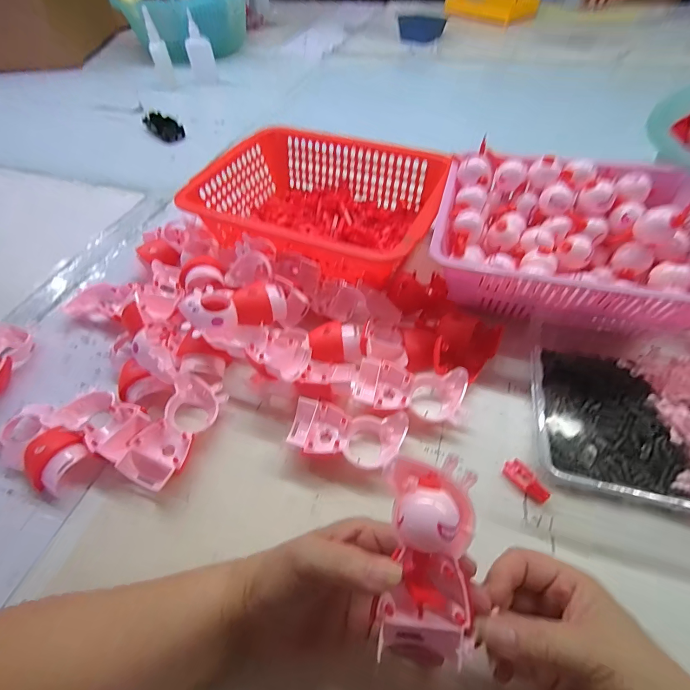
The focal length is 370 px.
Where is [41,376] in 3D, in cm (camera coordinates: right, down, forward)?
(-33.2, 3.5, 40.8)

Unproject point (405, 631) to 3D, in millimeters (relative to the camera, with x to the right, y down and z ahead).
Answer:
(34, 162, 211)

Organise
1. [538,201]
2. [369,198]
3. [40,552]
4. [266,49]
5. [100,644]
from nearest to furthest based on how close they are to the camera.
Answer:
[100,644] < [40,552] < [538,201] < [369,198] < [266,49]

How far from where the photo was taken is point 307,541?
0.22m

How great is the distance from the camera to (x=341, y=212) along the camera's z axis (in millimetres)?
512

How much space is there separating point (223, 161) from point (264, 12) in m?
1.01

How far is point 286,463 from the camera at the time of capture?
338 mm

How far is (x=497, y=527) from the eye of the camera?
296 mm

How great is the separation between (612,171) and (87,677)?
0.63m

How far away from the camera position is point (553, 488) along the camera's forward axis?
1.011 feet

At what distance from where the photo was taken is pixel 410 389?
1.189 ft

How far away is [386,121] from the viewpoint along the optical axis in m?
1.07

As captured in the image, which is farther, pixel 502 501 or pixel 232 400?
pixel 232 400

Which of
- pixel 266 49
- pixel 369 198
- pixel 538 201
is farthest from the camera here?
pixel 266 49

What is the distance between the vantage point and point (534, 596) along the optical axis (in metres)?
0.23

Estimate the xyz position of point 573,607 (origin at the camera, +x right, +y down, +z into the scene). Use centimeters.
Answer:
(12.9, 14.9, 21.1)

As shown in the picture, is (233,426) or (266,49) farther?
(266,49)

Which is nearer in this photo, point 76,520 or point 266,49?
point 76,520

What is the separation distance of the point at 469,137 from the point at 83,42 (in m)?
1.21

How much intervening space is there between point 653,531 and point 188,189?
578 mm

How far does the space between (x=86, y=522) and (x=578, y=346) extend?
492mm

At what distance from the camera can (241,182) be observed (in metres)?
0.53

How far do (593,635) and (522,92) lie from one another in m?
1.21
